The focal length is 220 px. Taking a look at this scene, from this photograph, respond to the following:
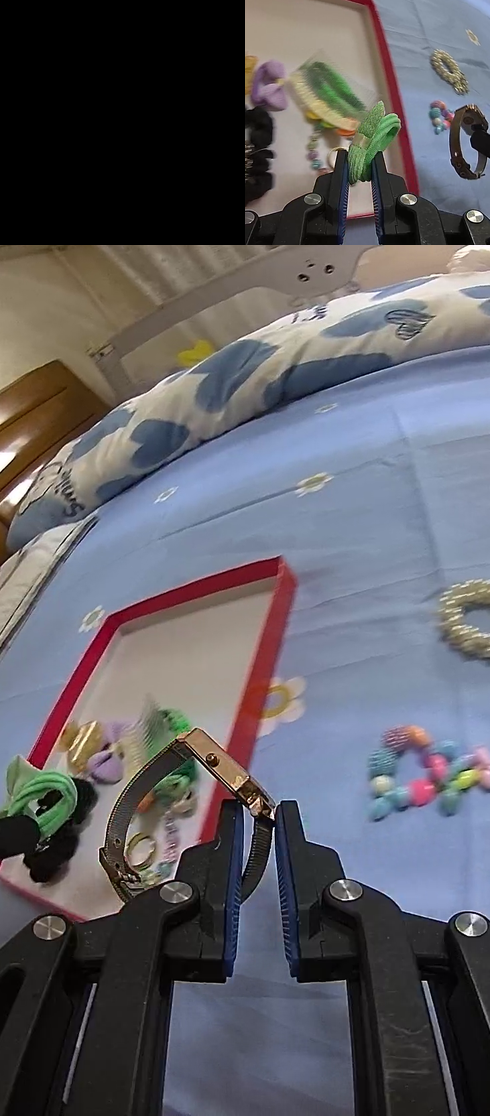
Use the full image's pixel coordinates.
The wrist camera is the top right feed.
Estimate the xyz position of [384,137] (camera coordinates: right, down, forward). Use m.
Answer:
(0.010, 0.009, 0.130)

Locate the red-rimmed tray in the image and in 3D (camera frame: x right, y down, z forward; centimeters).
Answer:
(391, 67), at (2.8, -6.2, 24.3)

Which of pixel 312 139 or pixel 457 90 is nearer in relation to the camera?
pixel 312 139

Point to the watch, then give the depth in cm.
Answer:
(458,152), 16.0 cm

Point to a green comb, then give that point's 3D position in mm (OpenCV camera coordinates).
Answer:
(330,92), at (-36, -29, 212)

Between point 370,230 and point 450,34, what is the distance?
393 millimetres

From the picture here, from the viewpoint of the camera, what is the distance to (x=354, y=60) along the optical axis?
0.849ft

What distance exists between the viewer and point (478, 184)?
27.4cm

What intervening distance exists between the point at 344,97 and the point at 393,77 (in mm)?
61

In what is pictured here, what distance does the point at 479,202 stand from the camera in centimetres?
26.1

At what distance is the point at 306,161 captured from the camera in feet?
0.609

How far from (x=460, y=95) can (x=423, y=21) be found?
6.21 inches

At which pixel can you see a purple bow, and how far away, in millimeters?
(270, 85), 182 millimeters

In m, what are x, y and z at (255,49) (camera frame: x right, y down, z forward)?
(-0.120, -0.076, 0.202)

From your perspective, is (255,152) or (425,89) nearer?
(255,152)

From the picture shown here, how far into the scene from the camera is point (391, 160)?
0.733ft

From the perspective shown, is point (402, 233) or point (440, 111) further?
point (440, 111)

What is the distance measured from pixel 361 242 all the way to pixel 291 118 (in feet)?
0.428

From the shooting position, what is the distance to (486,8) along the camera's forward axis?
24.90 inches

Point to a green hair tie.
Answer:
(373, 137)

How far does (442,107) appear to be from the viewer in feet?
0.953

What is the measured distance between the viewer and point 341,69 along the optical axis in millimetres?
244
